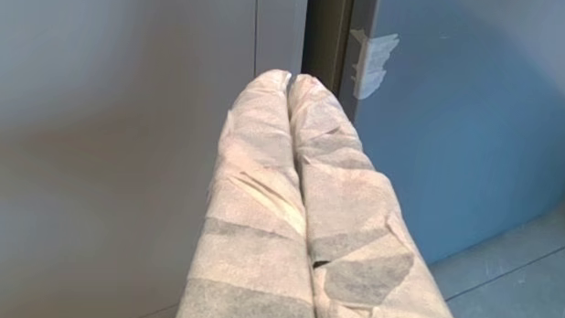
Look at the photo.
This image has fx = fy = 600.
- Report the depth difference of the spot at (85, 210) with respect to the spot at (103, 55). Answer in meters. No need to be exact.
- 0.17 metres farther.
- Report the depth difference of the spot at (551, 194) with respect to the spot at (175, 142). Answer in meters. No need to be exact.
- 0.53 metres farther.
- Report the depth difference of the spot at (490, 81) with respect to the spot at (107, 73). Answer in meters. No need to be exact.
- 0.22 metres farther.
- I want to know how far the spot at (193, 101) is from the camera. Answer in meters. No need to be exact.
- I'd say 0.75 metres.
